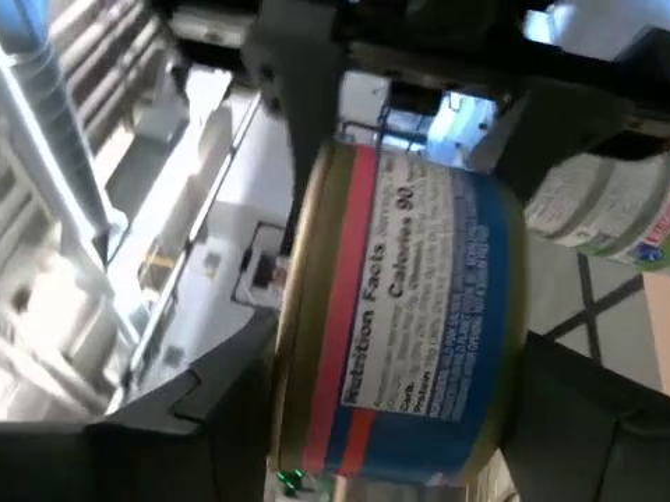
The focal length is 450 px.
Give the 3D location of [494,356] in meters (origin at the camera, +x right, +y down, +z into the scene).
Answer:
(0.030, 0.019, 0.083)

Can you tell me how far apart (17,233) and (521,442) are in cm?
309.7

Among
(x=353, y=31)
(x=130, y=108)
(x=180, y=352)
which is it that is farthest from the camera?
(x=180, y=352)

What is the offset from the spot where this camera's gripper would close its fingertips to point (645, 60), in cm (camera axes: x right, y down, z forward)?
(8.0, -7.6, 2.1)

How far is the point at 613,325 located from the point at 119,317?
10.878 ft

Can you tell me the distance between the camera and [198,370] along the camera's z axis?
74mm

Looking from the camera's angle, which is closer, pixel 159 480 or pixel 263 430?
pixel 159 480

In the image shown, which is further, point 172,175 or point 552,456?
point 172,175

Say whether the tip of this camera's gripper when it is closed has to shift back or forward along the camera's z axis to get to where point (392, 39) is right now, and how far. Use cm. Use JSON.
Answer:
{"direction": "forward", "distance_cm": 3.4}

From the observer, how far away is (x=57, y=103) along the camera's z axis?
201.1 centimetres

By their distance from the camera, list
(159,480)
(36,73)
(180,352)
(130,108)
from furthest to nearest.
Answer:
1. (180,352)
2. (130,108)
3. (36,73)
4. (159,480)

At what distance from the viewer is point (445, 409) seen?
84 millimetres

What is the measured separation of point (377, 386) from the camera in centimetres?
8.3

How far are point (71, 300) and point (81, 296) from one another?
0.10m

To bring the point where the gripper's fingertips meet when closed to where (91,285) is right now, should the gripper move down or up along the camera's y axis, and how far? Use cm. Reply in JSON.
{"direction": "down", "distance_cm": 22.7}

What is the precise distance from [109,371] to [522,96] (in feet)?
13.72

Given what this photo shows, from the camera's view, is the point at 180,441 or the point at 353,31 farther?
the point at 353,31

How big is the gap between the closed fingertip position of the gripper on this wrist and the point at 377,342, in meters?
0.03

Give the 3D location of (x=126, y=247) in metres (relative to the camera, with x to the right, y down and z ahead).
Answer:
(-1.490, -0.025, 3.218)

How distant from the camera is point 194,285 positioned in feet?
13.77

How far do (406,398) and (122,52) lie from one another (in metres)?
3.66

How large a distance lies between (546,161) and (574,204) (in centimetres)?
12.4

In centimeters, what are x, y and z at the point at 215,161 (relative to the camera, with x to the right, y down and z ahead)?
(-114.4, -86.3, 434.1)

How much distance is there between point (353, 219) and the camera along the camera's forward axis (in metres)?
0.09

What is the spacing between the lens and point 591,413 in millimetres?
63

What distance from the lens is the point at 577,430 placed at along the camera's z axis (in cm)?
6.6

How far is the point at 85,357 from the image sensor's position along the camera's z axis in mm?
3534
